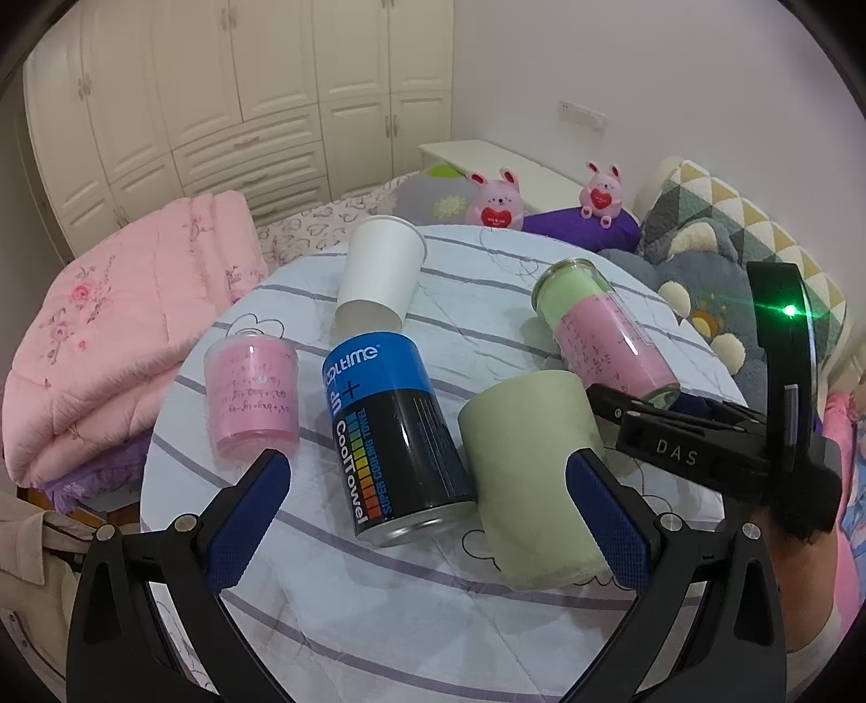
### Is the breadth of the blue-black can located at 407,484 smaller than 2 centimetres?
no

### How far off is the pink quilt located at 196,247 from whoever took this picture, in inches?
approx. 29.5 inches

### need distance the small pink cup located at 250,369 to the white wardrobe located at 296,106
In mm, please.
approx. 1736 millimetres

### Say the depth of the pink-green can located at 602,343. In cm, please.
approx. 20.1 centimetres

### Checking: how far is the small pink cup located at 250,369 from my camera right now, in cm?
approx. 18.5 centimetres

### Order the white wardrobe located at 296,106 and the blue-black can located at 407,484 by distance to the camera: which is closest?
the blue-black can

